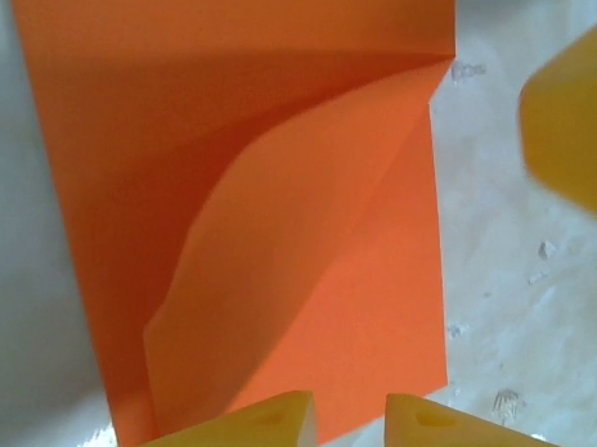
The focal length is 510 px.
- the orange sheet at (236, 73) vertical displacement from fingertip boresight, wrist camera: up 5 centimetres
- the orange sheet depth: 11 centimetres
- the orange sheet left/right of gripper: left
